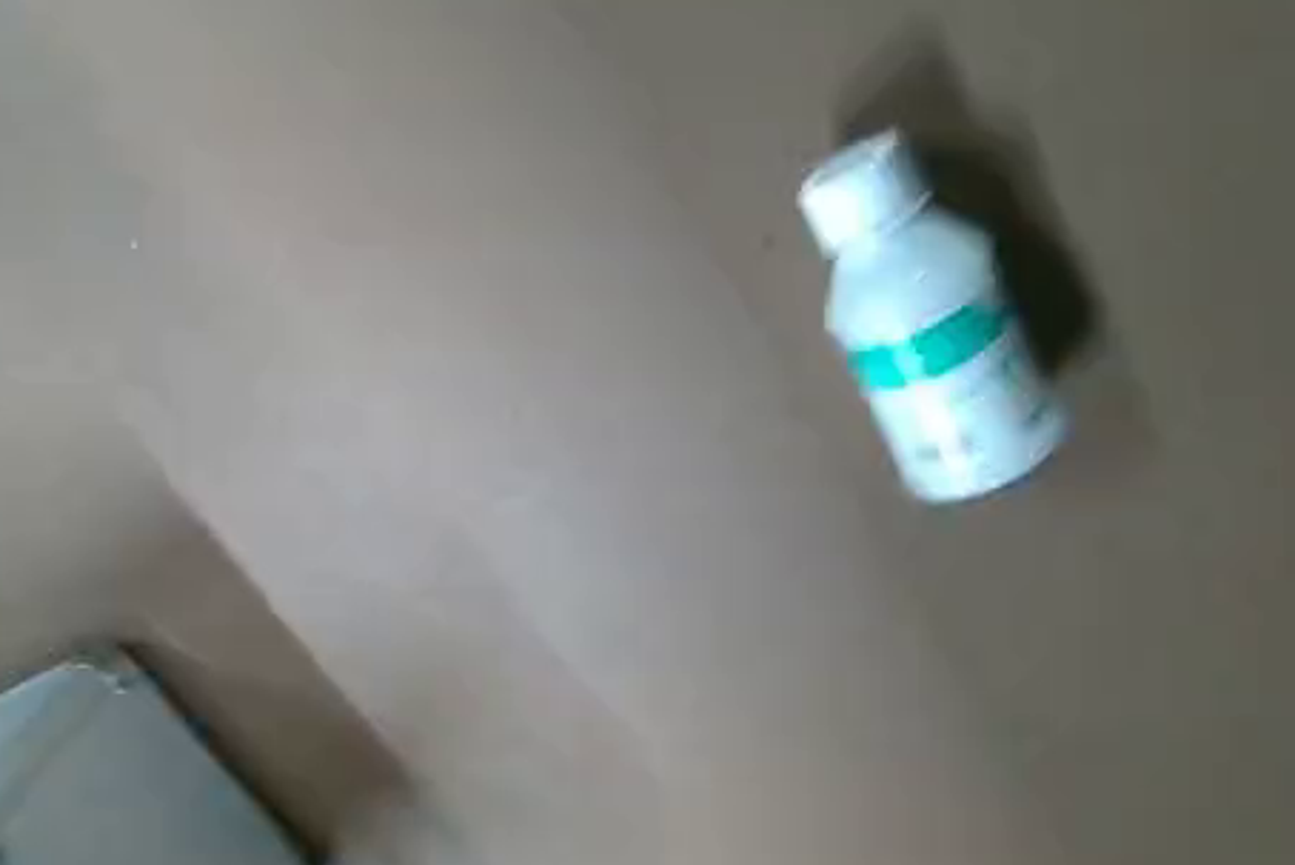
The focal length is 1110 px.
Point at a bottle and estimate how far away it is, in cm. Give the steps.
Pixel: (922, 326)
Endpoints: (849, 146), (995, 487)
Apparent size = √((995 - 849)² + (487 - 146)²) = 371 px
Actual size ≈ 10.4 cm
Distance from the camera = focal length × actual size / apparent size = 1110 × 10.4 / 371 = 31.1 cm
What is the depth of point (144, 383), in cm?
40.9
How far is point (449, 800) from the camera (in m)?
0.488
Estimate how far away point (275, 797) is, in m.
0.511
